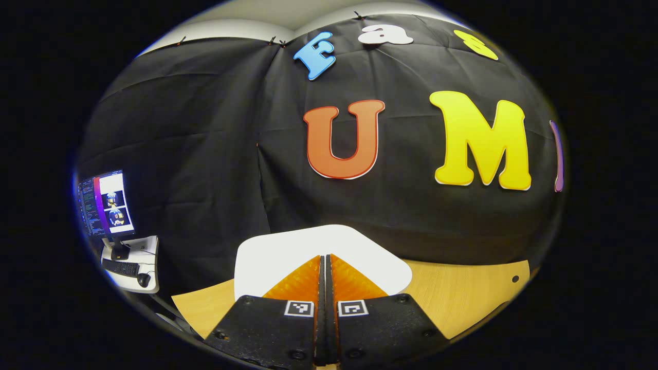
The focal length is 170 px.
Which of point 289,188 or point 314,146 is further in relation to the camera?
point 289,188

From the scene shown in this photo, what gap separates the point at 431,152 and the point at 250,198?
2.476ft

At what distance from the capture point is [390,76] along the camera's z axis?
0.372m

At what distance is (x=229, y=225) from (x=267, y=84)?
827 mm

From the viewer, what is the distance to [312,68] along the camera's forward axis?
1.685 ft

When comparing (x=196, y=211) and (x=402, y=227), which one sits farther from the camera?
(x=196, y=211)

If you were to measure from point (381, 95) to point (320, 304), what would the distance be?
0.550 meters

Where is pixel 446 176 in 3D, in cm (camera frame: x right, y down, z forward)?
(32.1, -4.3, 35.9)

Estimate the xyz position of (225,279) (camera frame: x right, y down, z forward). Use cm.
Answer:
(-60.2, 60.2, 69.0)

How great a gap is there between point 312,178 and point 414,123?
1.347ft

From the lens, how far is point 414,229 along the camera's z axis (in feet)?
1.452

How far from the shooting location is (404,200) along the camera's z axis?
0.444 meters

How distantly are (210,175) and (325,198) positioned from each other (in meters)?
0.532

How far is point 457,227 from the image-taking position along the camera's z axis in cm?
36.3

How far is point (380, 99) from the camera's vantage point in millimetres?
416

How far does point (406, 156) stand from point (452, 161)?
135 millimetres

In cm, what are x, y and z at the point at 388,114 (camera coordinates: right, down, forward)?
(17.8, -25.2, 41.3)

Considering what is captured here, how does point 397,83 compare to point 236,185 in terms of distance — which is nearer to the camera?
point 397,83

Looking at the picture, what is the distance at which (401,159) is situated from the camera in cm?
42.6

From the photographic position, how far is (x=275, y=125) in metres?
0.640

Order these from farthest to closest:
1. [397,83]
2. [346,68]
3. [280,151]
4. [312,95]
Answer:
[280,151] > [312,95] > [346,68] > [397,83]

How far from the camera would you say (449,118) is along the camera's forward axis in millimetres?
314

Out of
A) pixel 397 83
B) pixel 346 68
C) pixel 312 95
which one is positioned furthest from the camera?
pixel 312 95
